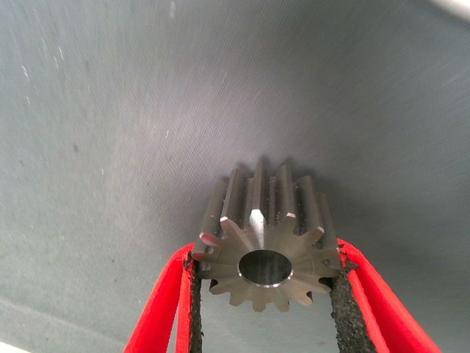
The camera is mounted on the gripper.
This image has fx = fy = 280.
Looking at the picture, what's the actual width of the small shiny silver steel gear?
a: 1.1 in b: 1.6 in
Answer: b: 1.6 in
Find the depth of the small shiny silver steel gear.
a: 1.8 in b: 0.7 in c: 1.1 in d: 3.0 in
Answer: d: 3.0 in
